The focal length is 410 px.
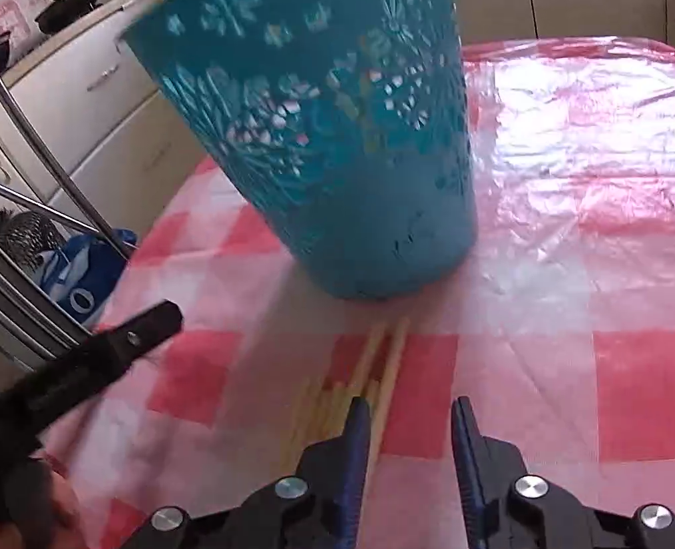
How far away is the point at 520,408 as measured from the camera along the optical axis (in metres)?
0.133

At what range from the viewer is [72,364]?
0.425 feet

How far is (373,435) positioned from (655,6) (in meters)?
1.178

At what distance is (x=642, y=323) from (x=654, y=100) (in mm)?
203

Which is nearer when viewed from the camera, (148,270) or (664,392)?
(664,392)

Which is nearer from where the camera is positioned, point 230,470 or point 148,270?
point 230,470

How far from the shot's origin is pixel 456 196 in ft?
0.555

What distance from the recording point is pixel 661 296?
0.134 meters

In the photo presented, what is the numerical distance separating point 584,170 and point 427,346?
0.462ft

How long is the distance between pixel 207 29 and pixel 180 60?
1.6cm

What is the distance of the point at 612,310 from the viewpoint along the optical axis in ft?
0.464

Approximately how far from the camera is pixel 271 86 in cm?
11.3

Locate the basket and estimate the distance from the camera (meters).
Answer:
[315,98], 0.117 meters

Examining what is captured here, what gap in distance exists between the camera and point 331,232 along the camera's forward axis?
6.41 inches

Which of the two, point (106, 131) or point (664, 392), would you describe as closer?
point (664, 392)

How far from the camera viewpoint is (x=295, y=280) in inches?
9.04

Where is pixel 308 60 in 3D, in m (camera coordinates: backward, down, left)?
(-0.107, -0.061, 0.011)

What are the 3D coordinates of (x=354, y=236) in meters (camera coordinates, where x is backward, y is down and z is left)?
(-0.163, -0.015, -0.007)
